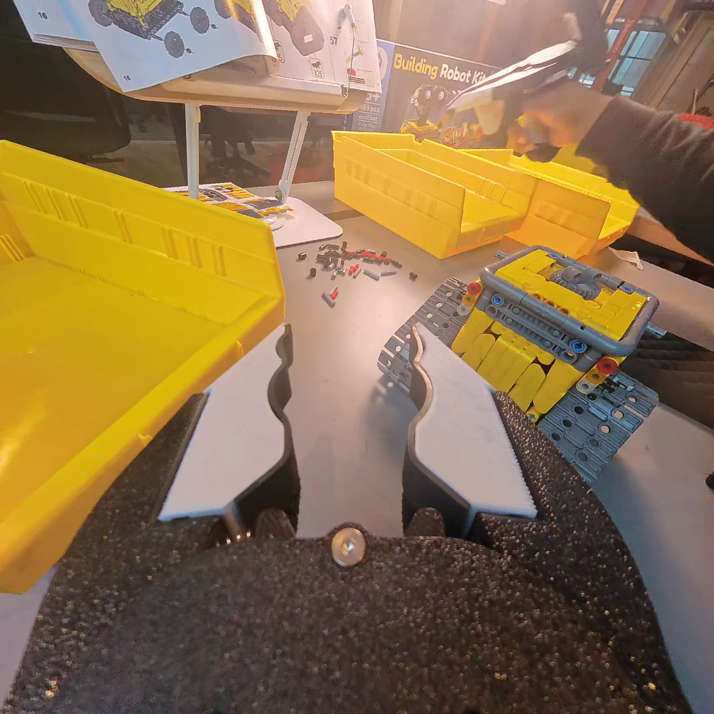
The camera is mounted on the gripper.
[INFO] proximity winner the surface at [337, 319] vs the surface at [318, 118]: the surface at [337, 319]
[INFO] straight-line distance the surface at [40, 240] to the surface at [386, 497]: 39.4 centimeters
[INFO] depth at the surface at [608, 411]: 18.1 centimeters
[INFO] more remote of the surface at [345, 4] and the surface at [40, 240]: the surface at [345, 4]
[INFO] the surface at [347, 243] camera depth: 42.9 centimeters
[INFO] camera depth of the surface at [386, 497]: 19.1 centimeters
